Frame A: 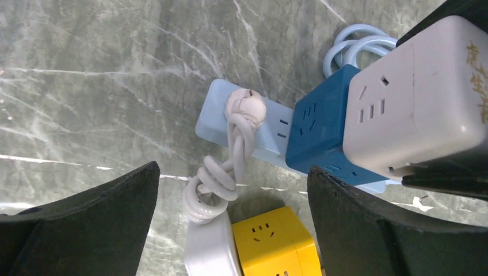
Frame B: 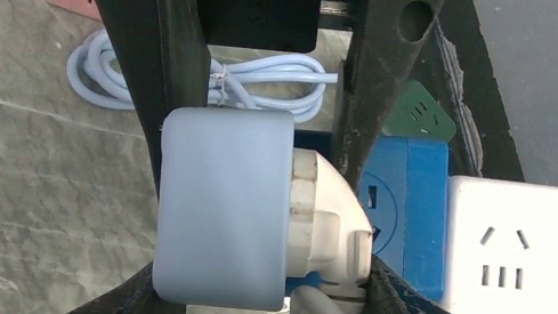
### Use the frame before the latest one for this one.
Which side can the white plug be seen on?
right

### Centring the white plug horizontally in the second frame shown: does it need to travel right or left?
left

